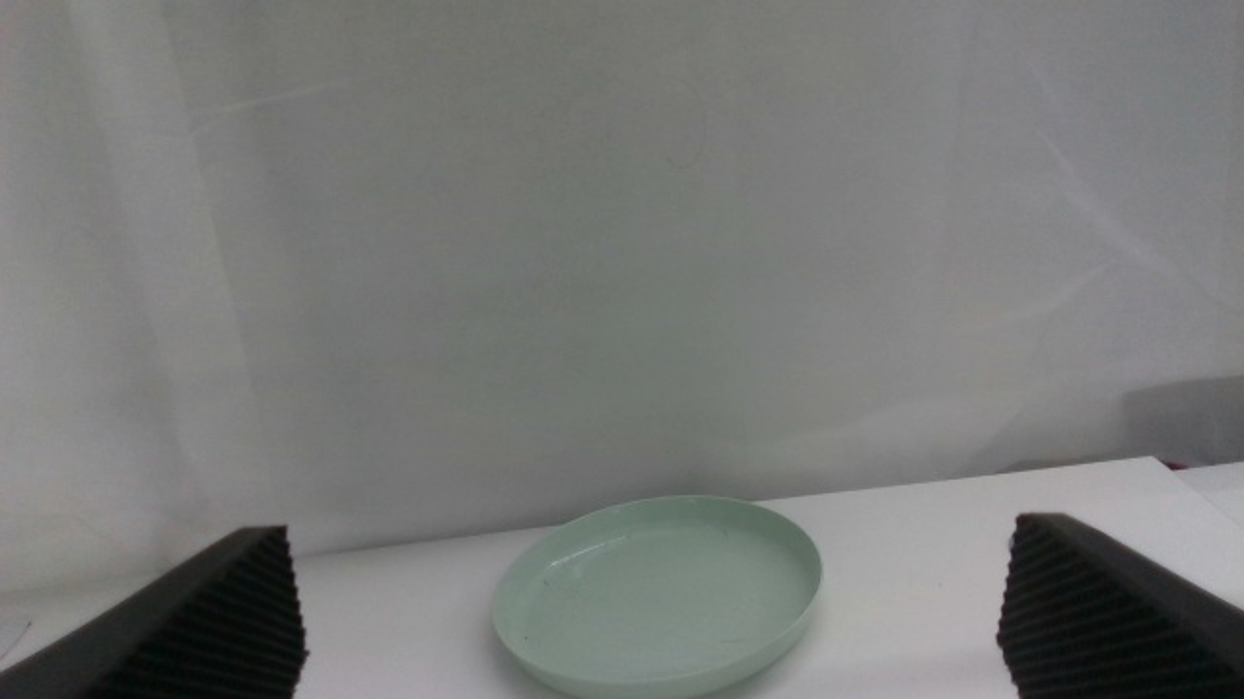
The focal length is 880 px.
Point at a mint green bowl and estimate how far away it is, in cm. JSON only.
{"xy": [661, 591], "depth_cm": 51.4}
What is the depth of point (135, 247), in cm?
56.4
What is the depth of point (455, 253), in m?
0.572
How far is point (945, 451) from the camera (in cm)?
64.0
